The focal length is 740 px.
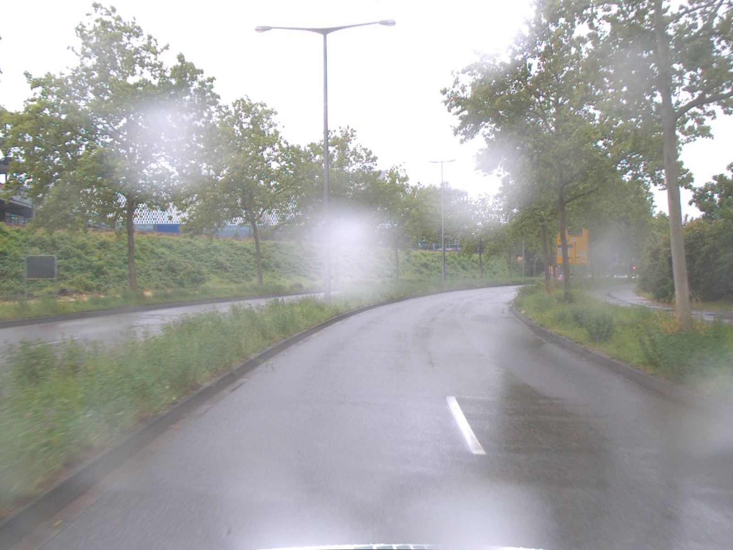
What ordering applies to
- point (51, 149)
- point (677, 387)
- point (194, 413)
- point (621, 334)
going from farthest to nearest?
point (51, 149)
point (621, 334)
point (677, 387)
point (194, 413)

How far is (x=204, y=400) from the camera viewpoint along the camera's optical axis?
28.5ft

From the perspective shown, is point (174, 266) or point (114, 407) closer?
point (114, 407)

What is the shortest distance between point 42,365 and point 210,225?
43.3 meters

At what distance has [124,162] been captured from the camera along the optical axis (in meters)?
26.3

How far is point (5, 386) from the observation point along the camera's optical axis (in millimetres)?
6853

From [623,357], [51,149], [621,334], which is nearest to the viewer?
[623,357]

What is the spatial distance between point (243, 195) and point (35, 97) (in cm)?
1609

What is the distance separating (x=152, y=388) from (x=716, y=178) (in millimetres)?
51093

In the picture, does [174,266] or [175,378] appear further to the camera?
[174,266]

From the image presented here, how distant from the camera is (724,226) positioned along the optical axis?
29.0 m

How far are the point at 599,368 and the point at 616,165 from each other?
1356 cm

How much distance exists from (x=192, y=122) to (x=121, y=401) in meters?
29.1

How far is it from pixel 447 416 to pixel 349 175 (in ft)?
174

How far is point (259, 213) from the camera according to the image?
51741 millimetres

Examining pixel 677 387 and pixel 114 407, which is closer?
pixel 114 407

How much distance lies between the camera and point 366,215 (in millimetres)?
66245

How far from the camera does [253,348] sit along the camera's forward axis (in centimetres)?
1282

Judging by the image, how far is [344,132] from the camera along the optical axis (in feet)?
204

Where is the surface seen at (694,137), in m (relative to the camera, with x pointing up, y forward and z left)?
(4.84, 27.20, -12.11)

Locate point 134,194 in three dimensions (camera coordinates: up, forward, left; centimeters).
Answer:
(326, 3142, 982)

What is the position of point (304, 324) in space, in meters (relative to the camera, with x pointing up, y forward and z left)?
(-1.17, 18.25, 1.53)

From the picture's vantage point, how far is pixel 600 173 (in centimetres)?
2450
